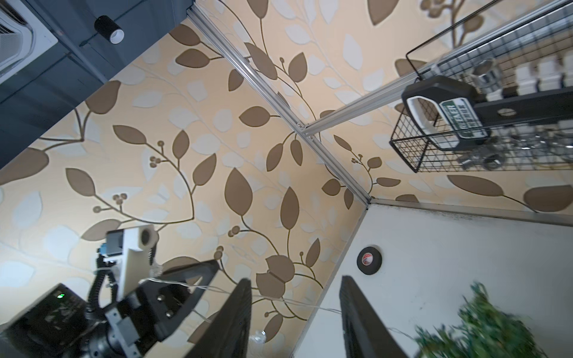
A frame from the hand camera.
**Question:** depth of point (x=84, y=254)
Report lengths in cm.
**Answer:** Approximately 53.4 centimetres.

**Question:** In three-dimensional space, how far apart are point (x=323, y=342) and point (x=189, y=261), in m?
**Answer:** About 0.506 metres apart.

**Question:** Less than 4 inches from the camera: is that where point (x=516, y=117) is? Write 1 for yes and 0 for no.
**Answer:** 0

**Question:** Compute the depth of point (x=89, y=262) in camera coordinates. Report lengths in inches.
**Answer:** Somewhere near 21.2 inches.

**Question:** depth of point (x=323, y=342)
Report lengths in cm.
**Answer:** It's roughly 67.1 centimetres from the lens.

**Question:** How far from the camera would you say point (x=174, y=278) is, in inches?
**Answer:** Estimated at 10.8 inches.

